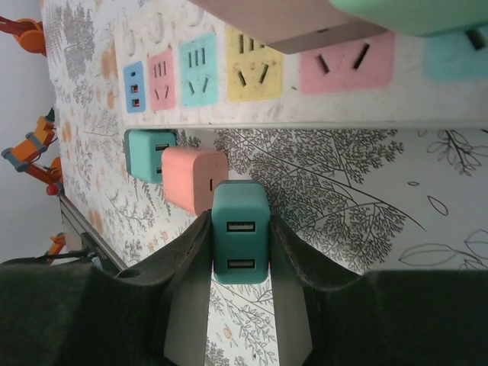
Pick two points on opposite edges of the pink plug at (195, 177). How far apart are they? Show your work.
Physical size: about 4.1 cm
Edges: (195, 149), (195, 214)
Apparent size = 214 - 149 = 65 px
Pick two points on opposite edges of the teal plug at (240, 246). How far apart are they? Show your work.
Physical size: about 5.1 cm
Edges: (240, 181), (240, 283)
Apparent size = 283 - 181 = 102 px
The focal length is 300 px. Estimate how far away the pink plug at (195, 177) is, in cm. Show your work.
Depth = focal length * physical size / apparent size = 300 * 4.1 / 65 = 18.9 cm
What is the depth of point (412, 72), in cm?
8.1
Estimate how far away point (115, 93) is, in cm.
32.8
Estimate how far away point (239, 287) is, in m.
0.210
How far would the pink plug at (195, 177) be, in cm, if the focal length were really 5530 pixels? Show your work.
Depth = focal length * physical size / apparent size = 5530 * 4.1 / 65 = 348.8 cm
